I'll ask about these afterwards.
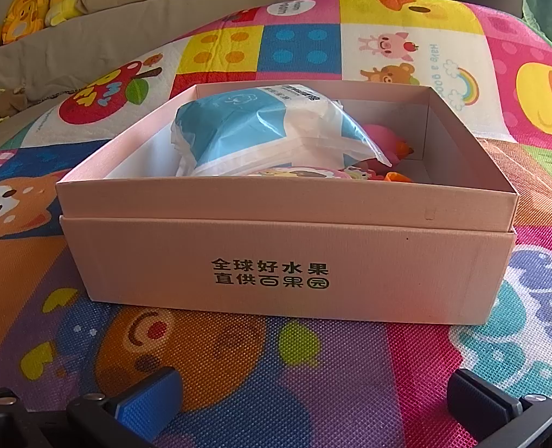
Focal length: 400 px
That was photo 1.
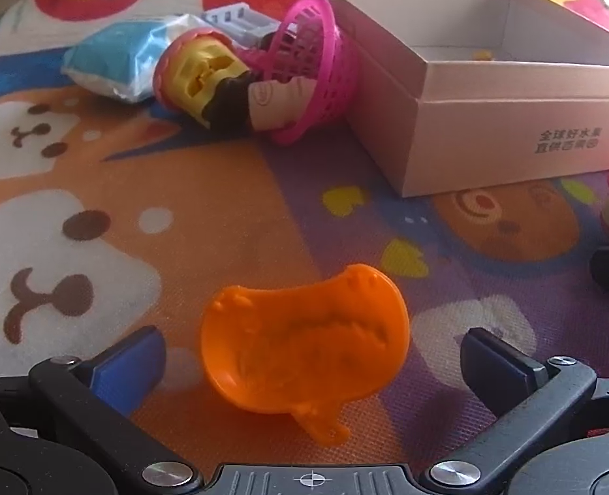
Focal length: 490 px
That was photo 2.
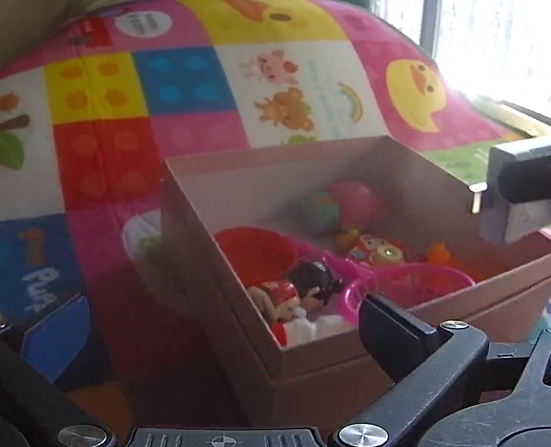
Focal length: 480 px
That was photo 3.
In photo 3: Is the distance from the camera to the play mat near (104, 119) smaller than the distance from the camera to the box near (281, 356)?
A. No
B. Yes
A

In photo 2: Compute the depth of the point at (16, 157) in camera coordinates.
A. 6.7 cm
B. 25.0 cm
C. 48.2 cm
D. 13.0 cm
B

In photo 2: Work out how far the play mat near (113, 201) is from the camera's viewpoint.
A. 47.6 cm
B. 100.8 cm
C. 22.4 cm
C

